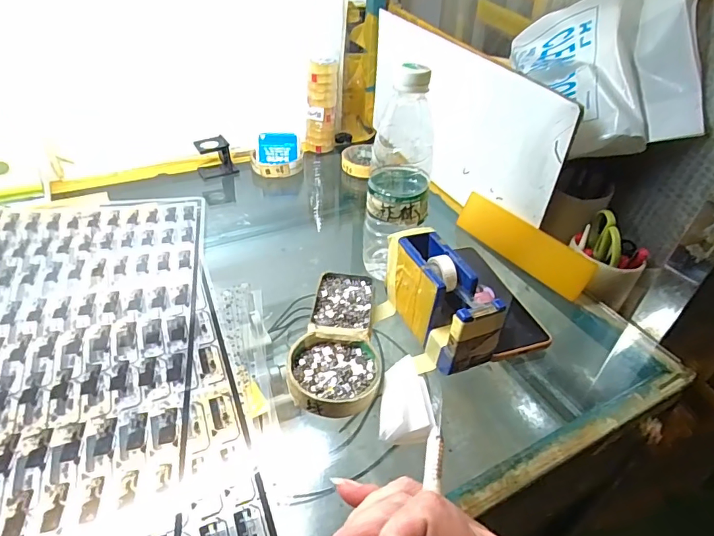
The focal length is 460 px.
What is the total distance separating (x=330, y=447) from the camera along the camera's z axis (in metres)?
0.35

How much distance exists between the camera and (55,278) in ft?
1.62

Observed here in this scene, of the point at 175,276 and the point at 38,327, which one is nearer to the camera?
the point at 38,327

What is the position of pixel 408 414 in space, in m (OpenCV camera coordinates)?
(0.041, 0.118, 0.366)

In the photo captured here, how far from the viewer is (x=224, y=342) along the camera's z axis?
0.43 metres

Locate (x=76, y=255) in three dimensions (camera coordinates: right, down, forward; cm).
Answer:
(-32.2, -1.5, 52.3)

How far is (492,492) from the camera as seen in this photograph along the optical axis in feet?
1.13

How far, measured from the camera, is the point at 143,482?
1.055 ft

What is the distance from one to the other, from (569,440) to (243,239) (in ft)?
2.16

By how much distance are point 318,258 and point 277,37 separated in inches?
15.19

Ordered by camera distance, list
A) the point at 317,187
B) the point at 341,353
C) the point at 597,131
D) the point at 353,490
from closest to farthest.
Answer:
the point at 353,490 → the point at 341,353 → the point at 597,131 → the point at 317,187

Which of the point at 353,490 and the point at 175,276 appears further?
the point at 175,276

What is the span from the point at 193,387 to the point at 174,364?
35 mm

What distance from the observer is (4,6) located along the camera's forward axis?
25.97 inches

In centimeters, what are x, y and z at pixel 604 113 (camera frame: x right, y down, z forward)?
(26.8, -16.8, 49.5)

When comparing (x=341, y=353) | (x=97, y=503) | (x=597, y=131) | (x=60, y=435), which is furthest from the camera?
(x=597, y=131)

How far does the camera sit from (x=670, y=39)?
465 mm

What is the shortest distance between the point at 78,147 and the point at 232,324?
1.430 feet

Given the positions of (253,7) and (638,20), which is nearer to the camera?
(638,20)

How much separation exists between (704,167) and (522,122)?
7.44 inches

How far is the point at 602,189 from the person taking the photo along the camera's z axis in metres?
0.61

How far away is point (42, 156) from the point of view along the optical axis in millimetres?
647

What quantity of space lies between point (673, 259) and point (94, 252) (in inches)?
24.57
